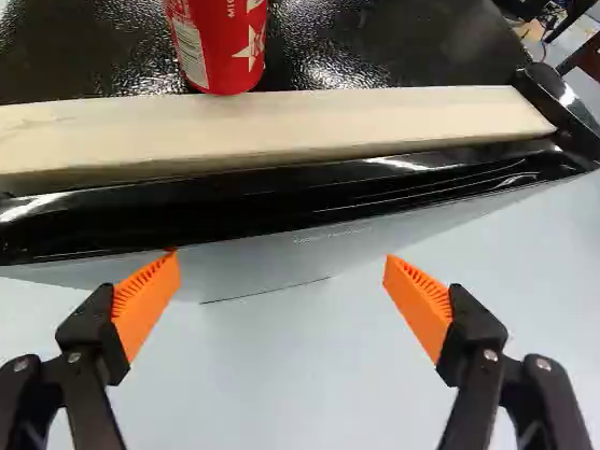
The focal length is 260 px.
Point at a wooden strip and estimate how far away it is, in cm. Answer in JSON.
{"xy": [252, 125], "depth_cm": 17.5}
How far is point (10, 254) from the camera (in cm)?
14.7
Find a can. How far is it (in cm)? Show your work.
Location: (211, 15)
Edge pixels: (166, 14), (266, 14)
Size in pixels = 266 - 166 = 100 px
True size ~ 5.5 cm
Distance from the camera = focal length * true size / size in pixels = 260 * 5.5 / 100 = 14.3 cm
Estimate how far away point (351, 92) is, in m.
0.20
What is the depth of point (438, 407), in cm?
83.5
